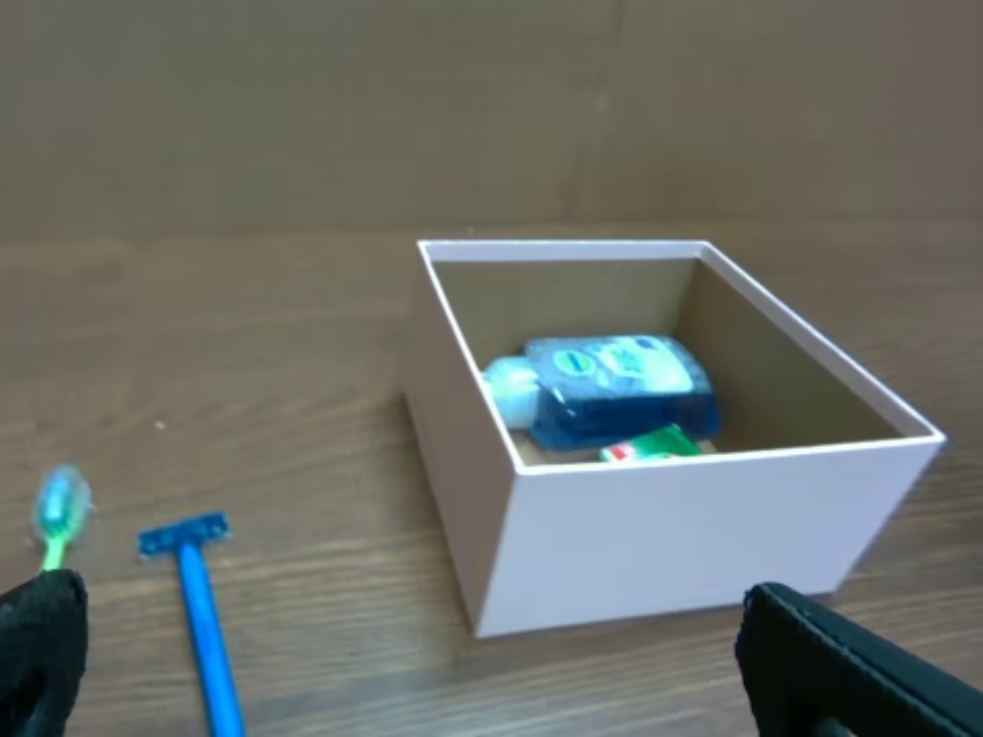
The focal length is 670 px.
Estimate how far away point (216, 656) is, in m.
0.26
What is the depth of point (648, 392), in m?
0.38
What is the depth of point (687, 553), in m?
0.28
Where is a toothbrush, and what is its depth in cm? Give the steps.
Pixel: (62, 508)
Edge pixels: (45, 550), (78, 469)
Apparent span = √((78 - 45)² + (550 - 469)²) = 87 px
Actual span ≈ 4.0 cm
Distance from the camera = focal length · actual span / apparent span = 670 · 4.0 / 87 = 30.8 cm
